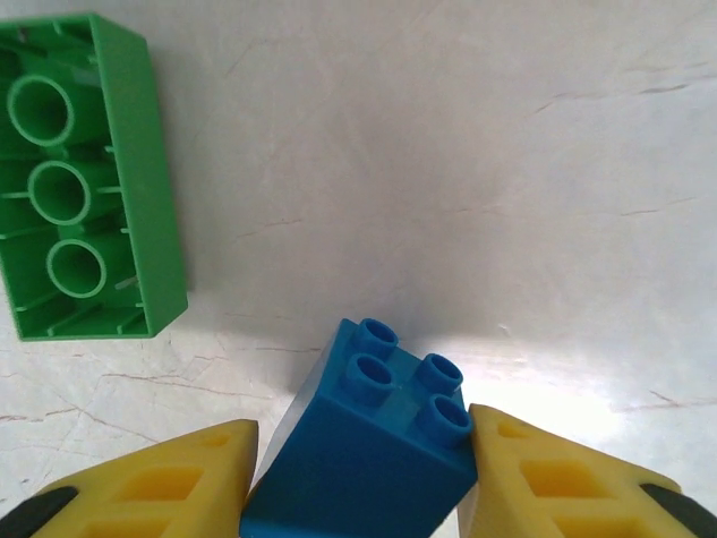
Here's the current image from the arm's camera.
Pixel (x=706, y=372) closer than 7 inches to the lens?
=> yes
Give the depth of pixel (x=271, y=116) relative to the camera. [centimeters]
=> 10.4 centimeters
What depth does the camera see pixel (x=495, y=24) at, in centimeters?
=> 9.7 centimeters
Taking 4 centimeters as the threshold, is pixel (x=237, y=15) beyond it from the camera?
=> yes
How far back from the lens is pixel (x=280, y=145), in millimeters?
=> 106 millimeters
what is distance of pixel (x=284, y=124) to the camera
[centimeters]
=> 10.5 centimeters
